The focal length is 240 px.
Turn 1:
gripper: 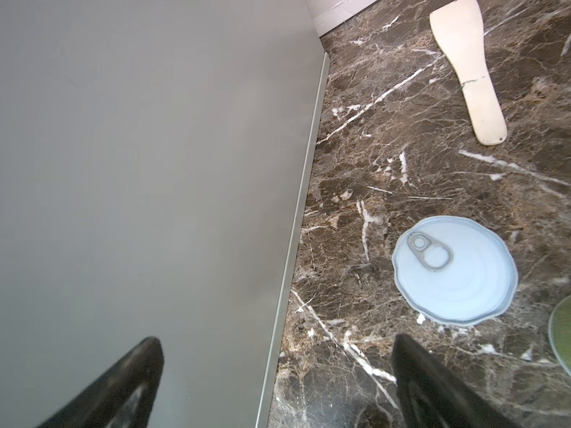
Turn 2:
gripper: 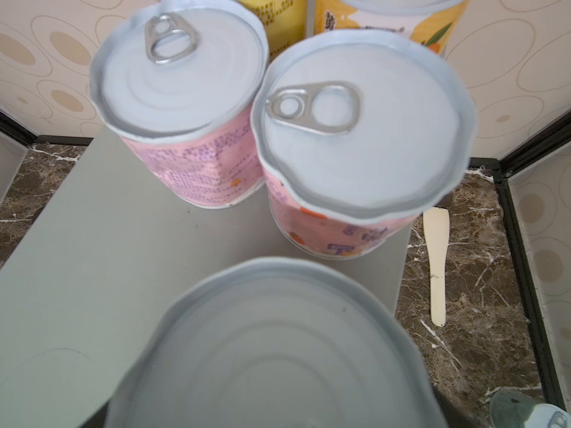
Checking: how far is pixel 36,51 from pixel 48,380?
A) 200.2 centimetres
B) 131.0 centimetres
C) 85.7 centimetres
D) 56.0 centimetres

D

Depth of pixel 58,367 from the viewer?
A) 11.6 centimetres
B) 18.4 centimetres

A

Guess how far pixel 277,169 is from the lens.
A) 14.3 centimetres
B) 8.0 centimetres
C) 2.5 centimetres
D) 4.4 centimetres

B

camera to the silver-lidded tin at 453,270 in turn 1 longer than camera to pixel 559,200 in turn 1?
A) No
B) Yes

A

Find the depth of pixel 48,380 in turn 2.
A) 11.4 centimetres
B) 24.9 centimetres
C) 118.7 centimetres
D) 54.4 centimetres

A

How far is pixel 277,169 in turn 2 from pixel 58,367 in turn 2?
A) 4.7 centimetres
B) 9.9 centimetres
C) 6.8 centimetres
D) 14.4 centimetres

D

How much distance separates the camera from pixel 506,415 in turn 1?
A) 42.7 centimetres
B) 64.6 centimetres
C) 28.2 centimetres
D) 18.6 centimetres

D

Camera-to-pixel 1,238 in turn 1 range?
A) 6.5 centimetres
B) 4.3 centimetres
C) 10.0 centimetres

C

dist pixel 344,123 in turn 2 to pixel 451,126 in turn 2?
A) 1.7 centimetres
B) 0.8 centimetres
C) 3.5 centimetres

C

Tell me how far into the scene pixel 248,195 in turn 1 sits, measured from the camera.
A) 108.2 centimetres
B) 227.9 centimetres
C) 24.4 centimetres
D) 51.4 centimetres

C

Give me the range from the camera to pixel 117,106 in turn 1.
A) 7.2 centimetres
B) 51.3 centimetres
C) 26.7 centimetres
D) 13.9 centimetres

D

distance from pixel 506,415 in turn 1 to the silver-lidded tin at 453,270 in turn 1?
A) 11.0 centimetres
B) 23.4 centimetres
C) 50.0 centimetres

A

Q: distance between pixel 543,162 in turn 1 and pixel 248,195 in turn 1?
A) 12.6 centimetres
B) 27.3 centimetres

B

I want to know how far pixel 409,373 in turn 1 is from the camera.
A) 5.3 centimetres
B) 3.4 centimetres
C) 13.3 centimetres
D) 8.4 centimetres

D

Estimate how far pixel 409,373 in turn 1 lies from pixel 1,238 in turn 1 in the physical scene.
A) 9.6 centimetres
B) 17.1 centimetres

B

